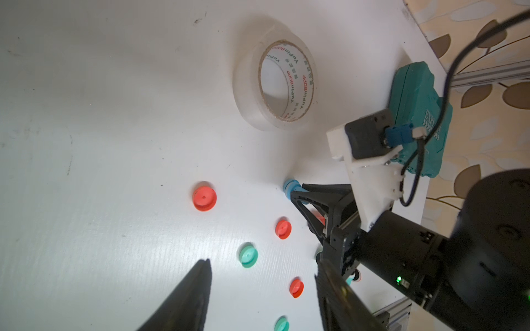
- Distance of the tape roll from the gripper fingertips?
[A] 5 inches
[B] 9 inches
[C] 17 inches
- B
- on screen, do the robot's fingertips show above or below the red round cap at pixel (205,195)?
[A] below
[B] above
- A
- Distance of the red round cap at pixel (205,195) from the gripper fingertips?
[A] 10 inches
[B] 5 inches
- B
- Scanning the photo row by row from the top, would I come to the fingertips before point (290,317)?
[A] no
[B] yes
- B
